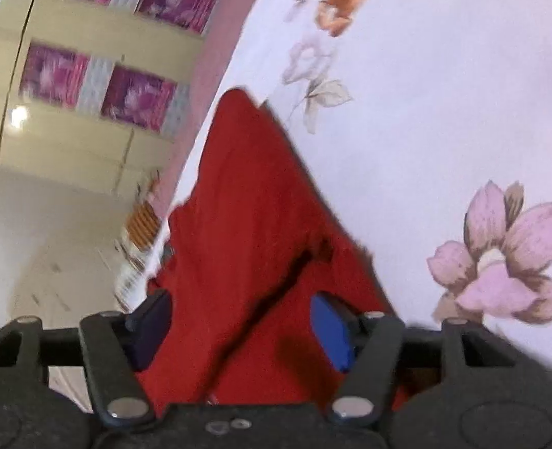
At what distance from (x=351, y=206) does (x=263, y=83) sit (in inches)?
6.59

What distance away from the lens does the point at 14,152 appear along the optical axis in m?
2.207

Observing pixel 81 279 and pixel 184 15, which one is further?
pixel 184 15

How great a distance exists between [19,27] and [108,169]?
3.922 feet

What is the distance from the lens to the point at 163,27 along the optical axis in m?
2.129

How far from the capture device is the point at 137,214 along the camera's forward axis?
6.654ft

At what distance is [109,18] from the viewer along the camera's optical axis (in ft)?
6.488

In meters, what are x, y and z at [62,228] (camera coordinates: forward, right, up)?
(2.088, -1.295, -0.032)

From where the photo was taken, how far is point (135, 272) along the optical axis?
153.0 centimetres

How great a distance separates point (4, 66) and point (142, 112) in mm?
1028

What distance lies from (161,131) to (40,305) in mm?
1451

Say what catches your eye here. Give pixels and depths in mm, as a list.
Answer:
- floral sheet (483, 65): 122 mm

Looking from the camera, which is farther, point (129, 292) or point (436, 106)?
point (129, 292)

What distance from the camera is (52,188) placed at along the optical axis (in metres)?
2.368

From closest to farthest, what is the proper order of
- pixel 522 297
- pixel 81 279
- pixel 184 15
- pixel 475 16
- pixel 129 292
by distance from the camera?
pixel 522 297, pixel 475 16, pixel 129 292, pixel 81 279, pixel 184 15

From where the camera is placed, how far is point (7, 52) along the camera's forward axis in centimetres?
183.2

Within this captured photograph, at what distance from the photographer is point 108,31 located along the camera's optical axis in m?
2.023

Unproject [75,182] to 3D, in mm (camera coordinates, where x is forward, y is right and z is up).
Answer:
(2488, -1437, 298)
